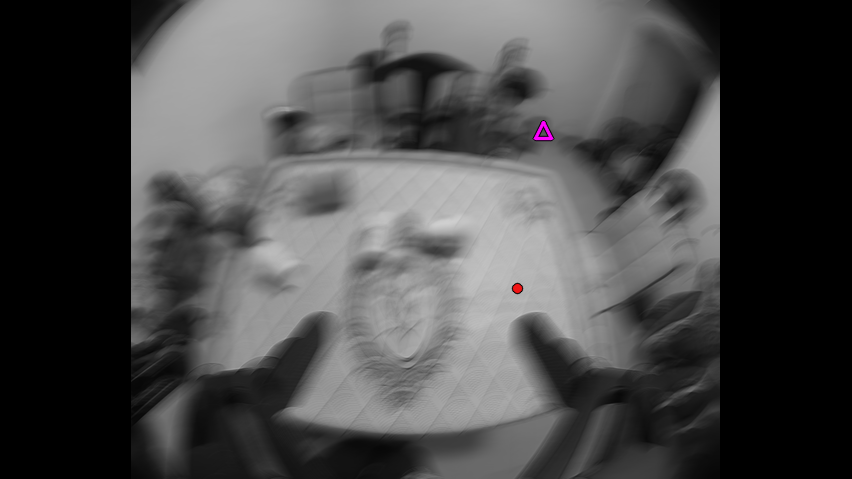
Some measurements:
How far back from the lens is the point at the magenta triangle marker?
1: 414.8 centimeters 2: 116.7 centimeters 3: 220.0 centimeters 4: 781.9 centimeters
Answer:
3
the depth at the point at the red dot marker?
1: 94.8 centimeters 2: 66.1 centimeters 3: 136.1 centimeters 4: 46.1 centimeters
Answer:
4
